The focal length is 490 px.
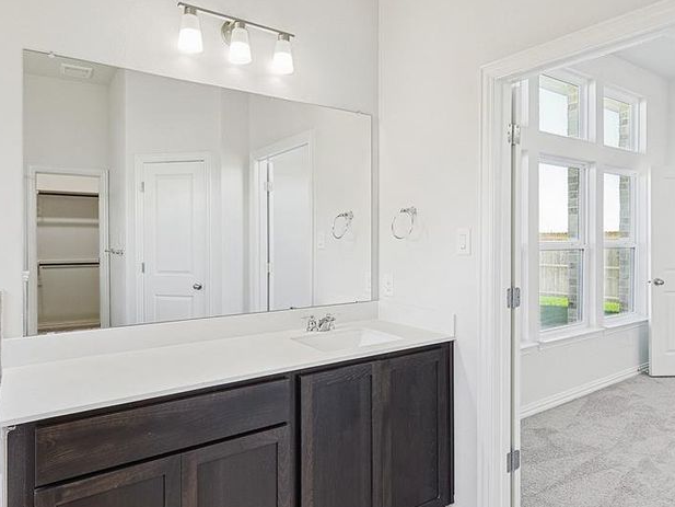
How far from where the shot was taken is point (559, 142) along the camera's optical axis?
3965mm

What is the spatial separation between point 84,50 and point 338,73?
4.18 feet

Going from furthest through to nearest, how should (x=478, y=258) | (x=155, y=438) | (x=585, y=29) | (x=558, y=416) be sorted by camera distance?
(x=558, y=416)
(x=478, y=258)
(x=585, y=29)
(x=155, y=438)

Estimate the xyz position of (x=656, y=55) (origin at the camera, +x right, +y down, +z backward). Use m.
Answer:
(3.09, -1.92, -4.76)

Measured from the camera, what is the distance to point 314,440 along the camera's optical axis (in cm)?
190

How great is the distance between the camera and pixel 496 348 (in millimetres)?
2212

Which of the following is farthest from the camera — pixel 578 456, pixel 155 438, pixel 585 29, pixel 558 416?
pixel 558 416

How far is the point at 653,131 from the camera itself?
523cm

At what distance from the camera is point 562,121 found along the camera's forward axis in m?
4.17

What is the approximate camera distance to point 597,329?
14.3 ft

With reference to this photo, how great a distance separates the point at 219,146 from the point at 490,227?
1302 mm

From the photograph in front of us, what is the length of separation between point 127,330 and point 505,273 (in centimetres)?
166

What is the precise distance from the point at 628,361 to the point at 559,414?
148 centimetres

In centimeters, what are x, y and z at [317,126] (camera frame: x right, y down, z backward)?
(-11, -68, -258)

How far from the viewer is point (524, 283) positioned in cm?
374

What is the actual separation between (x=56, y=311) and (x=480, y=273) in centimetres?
177

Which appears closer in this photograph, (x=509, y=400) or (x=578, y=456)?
(x=509, y=400)

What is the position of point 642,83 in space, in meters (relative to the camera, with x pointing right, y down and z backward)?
(3.15, -1.76, -5.08)

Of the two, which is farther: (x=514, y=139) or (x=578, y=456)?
(x=578, y=456)

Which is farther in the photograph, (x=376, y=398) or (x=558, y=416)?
(x=558, y=416)

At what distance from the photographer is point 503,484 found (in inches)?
88.3

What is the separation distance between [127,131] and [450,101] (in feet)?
4.90

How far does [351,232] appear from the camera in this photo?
8.93ft
